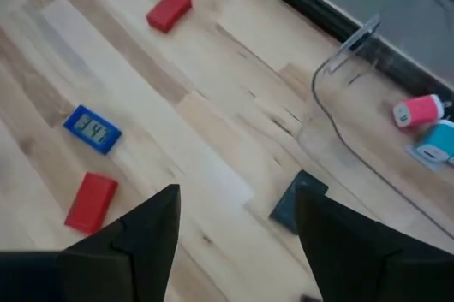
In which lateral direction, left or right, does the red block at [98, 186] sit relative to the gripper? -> left
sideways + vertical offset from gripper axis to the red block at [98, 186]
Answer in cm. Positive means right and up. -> (-14, -9)
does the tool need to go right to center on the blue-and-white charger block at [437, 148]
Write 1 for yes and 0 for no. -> 1
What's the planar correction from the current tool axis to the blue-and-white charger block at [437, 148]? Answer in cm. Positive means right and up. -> (23, -4)
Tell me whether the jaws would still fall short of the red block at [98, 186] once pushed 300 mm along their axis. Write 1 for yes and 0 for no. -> 0
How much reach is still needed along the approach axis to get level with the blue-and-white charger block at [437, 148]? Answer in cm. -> 18
